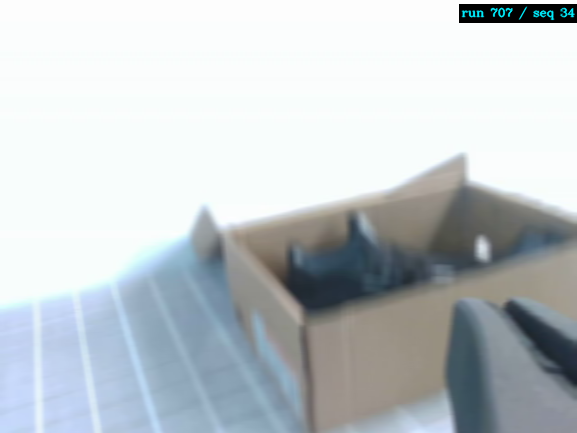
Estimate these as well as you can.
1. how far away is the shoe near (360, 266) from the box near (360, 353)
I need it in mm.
143 mm
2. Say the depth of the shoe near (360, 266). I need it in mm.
567 mm
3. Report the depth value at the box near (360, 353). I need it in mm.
438 mm
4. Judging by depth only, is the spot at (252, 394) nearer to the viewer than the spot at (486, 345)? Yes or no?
no
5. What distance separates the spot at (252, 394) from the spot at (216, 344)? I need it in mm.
94 mm
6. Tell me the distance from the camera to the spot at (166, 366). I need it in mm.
558 mm
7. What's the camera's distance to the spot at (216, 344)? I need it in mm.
585 mm
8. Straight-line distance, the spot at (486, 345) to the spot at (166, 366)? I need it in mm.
507 mm
